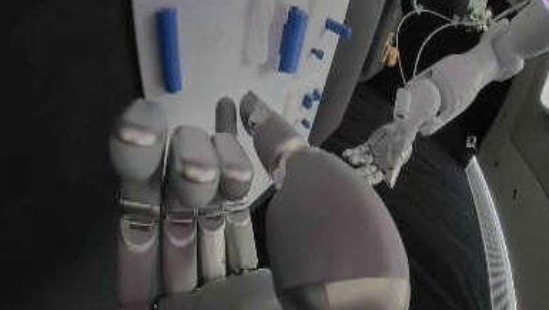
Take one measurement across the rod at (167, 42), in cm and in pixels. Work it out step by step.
Physical size ≈ 4.9 cm
Edges: (165, 7), (171, 93)
Size in pixels = √((171 − 165)² + (93 − 7)²) = 86 px
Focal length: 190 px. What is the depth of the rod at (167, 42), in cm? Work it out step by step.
Distance = focal length × physical size / size in pixels = 190 × 4.9 / 86 = 10.8 cm
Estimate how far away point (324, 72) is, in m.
0.371
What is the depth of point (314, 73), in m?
0.336
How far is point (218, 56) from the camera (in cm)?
16.6
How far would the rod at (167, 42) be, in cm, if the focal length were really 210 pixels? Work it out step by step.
Distance = focal length × physical size / size in pixels = 210 × 4.9 / 86 = 12.0 cm
